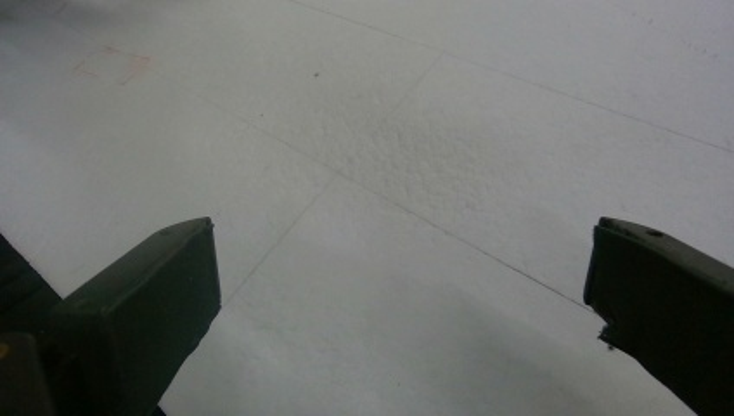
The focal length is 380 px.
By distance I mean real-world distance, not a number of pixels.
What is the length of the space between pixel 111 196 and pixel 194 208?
0.148 feet

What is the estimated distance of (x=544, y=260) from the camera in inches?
5.43

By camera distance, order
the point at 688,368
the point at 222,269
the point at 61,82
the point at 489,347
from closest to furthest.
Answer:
the point at 688,368, the point at 489,347, the point at 222,269, the point at 61,82

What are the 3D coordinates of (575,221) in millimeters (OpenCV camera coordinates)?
(81, 5, 144)

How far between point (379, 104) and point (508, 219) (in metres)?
0.082

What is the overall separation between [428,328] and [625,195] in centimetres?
9.5

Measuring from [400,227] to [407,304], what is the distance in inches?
1.21

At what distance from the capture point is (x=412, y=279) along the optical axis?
14.0cm

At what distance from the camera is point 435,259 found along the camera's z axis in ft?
0.469

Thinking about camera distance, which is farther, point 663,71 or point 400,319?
point 663,71

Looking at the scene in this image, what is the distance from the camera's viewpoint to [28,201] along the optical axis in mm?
180

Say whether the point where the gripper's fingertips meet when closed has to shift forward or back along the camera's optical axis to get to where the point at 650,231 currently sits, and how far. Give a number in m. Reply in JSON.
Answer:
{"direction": "back", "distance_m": 0.032}

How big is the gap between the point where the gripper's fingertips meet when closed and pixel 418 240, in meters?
0.037

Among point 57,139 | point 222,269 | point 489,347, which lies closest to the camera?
point 489,347

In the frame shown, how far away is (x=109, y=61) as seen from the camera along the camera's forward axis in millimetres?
229

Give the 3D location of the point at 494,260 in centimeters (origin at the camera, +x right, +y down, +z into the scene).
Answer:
(4.8, 1.9, 14.0)

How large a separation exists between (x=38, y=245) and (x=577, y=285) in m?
0.225

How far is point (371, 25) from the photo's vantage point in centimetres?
21.7

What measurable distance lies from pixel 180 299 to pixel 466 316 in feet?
0.308

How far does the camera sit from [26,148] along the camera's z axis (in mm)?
199

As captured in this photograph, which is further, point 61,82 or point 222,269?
point 61,82

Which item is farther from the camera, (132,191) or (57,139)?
(57,139)

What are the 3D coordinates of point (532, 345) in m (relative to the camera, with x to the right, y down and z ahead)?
(0.056, 0.045, 0.124)

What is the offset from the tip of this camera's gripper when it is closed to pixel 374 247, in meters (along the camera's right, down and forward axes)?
(-0.005, 0.007, 0.036)

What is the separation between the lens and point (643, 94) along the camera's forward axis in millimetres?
170

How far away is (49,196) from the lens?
0.180 m

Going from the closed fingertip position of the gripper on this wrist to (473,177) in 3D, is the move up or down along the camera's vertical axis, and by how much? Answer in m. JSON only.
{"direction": "up", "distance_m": 0.021}
